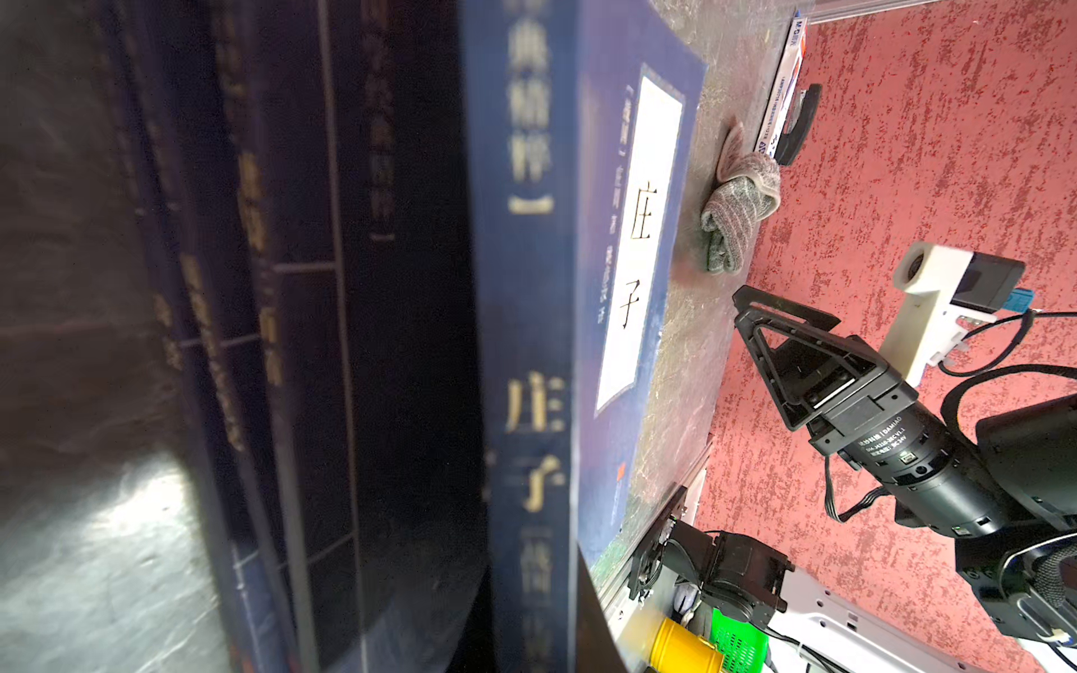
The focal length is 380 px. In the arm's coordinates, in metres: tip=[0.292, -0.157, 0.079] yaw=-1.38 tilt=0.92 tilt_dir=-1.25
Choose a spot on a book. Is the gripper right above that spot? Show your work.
Book: pixel (342, 75)
Where the gripper would land: (383, 442)
Error right in the picture ≈ -0.024 m
Error up in the picture ≈ 0.094 m
Picture right, in the arm's axes = (cos(yaw), sin(yaw)) = (cos(-1.38), sin(-1.38)) = (0.190, -0.982)
Picture up, in the arm's axes = (-sin(yaw), cos(yaw)) = (0.982, 0.190)
Move = error right × picture right + error up × picture up = -0.024 × (0.190, -0.982) + 0.094 × (0.982, 0.190) = (0.088, 0.041) m
Goal = tip + move = (0.292, -0.157) + (0.088, 0.041) = (0.380, -0.116) m
Length of the move = √(0.088² + 0.041²) = 0.097 m
Lined up (within 0.02 m)? 0.097 ≥ 0.02, so no
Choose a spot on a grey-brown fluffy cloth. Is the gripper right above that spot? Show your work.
Grey-brown fluffy cloth: pixel (746, 197)
Where the gripper would land: (383, 442)
Error right in the picture ≈ 0.379 m
Error up in the picture ≈ 0.066 m
Picture right, in the arm's axes = (cos(yaw), sin(yaw)) = (cos(-1.38), sin(-1.38)) = (0.190, -0.982)
Picture up, in the arm's axes = (-sin(yaw), cos(yaw)) = (0.982, 0.190)
Move = error right × picture right + error up × picture up = 0.379 × (0.190, -0.982) + 0.066 × (0.982, 0.190) = (0.137, -0.360) m
Goal = tip + move = (0.292, -0.157) + (0.137, -0.360) = (0.429, -0.517) m
Length of the move = √(0.137² + (-0.360)²) = 0.385 m
Lined up (within 0.02 m)? 0.385 ≥ 0.02, so no
